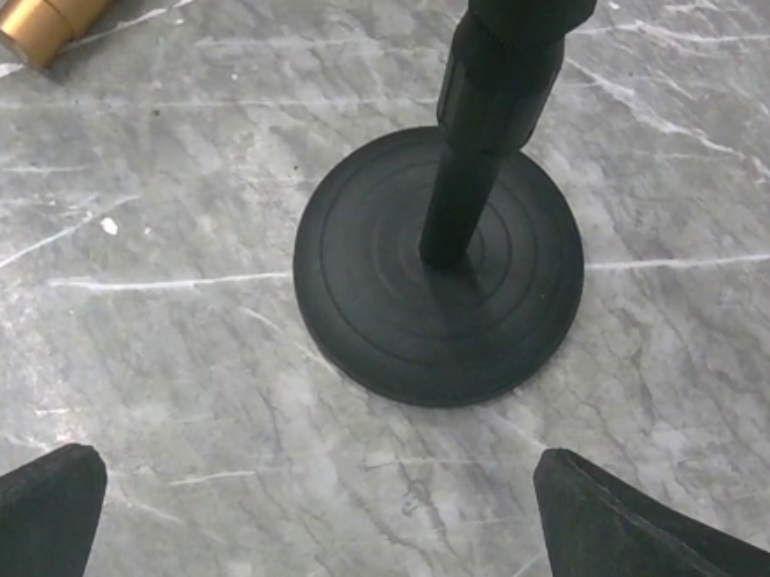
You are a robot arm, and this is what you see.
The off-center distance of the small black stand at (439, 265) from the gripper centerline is 4.0cm to the right.
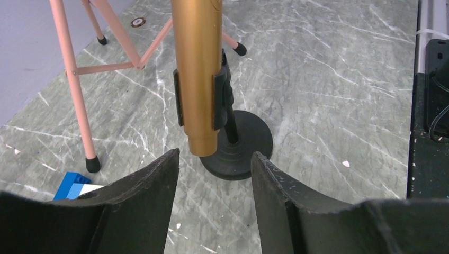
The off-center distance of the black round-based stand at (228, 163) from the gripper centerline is 1.2cm to the right.
